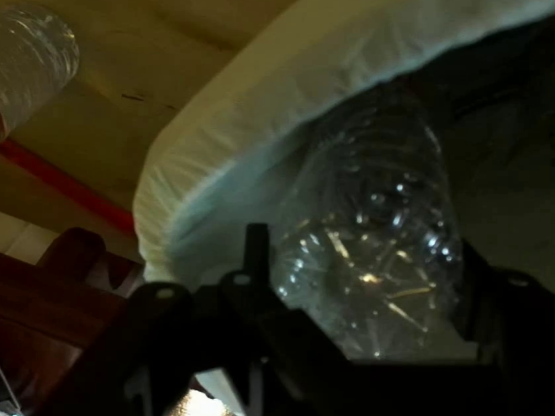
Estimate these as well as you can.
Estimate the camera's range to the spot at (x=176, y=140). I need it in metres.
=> about 0.129 metres
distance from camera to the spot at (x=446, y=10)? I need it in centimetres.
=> about 8.9 centimetres
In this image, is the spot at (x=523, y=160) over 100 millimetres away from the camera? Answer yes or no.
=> yes
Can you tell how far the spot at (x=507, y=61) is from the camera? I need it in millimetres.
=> about 262 millimetres
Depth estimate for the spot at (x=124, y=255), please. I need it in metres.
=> about 0.480 metres
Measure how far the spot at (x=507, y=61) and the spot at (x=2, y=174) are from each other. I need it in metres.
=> about 0.421 metres
